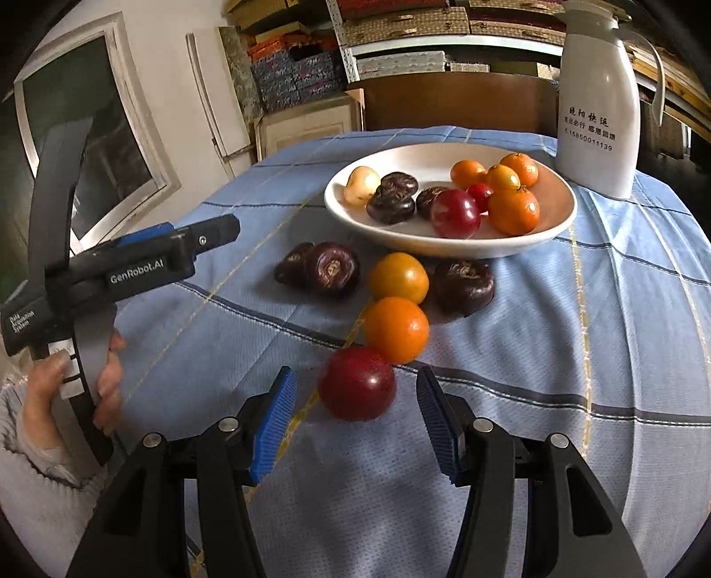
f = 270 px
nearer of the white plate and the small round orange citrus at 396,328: the small round orange citrus
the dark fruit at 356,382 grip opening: 1.5 inches
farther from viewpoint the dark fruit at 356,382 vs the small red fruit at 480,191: the small red fruit
